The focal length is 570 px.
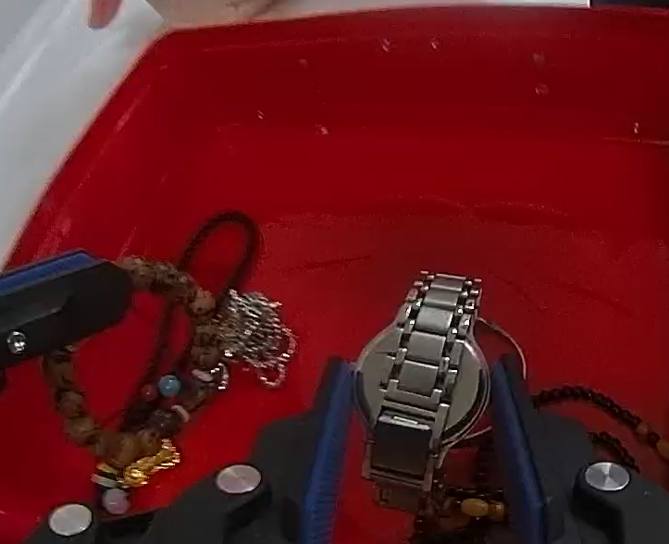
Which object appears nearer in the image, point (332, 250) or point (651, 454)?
point (651, 454)

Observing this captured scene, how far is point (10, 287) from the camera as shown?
13.0 centimetres

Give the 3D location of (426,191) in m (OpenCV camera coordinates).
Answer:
(0.038, -0.034, 0.232)

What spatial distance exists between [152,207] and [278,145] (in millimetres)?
70

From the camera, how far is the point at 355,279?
8.71 inches

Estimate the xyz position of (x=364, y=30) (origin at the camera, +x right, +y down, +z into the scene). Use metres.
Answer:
(0.010, -0.095, 0.211)

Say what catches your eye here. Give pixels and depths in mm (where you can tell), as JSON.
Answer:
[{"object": "silver metal watch", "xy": [425, 371], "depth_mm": 119}, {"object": "dark bead necklace", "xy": [606, 418]}, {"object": "bracelet", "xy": [160, 283]}, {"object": "silver chain", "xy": [258, 334]}]

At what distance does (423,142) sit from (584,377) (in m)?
0.127

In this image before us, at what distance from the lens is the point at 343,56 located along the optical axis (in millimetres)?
226

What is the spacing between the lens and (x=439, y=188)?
23.1cm

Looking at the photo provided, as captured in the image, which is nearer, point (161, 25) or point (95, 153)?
point (95, 153)

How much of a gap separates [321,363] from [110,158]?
0.130 meters

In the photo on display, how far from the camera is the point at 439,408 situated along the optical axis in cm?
11.4

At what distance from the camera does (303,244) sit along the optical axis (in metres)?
0.239

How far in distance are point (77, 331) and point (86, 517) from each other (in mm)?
72

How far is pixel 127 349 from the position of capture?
0.786 ft

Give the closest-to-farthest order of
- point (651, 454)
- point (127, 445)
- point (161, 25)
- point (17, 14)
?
point (651, 454) < point (127, 445) < point (161, 25) < point (17, 14)

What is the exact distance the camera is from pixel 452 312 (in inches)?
4.98
